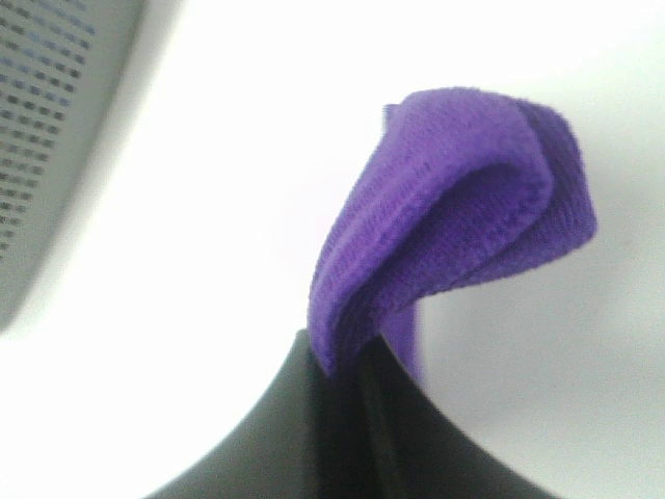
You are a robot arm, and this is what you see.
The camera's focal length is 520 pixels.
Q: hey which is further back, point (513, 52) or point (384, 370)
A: point (513, 52)
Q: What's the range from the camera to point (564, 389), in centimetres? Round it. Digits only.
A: 25
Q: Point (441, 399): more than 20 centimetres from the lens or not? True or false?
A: True
